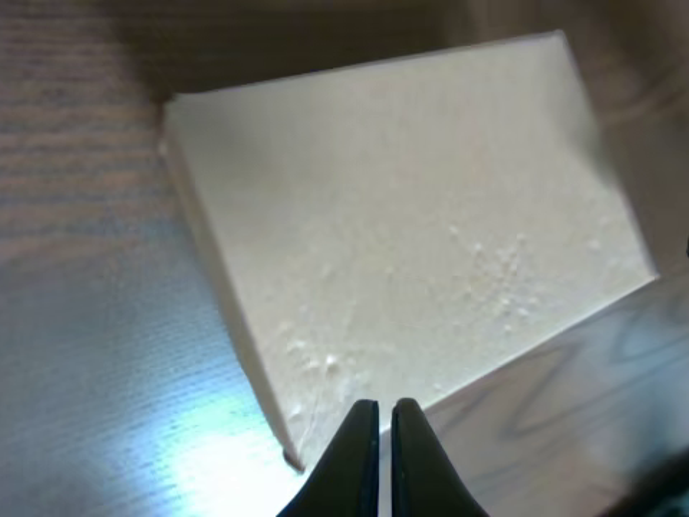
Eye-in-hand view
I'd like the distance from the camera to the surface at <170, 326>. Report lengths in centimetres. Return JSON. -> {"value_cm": 26.6}
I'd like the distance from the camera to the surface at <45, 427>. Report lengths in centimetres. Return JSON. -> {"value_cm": 24.8}
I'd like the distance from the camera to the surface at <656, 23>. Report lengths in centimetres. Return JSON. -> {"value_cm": 39.8}
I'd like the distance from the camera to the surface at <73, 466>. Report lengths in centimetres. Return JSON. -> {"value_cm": 25.5}
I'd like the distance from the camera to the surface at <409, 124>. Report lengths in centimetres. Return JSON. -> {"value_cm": 19.7}
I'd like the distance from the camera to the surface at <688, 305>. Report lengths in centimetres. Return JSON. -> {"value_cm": 46.3}
